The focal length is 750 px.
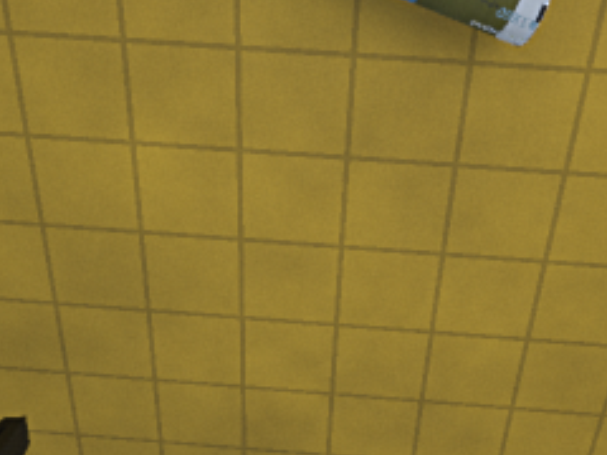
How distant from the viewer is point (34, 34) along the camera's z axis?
20.9cm

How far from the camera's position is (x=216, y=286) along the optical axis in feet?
0.827

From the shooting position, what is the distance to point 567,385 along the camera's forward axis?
26.2 cm

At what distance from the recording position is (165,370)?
0.902 ft

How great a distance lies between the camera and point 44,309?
264 millimetres

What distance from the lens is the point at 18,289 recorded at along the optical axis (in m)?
0.260

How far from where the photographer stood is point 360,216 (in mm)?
232
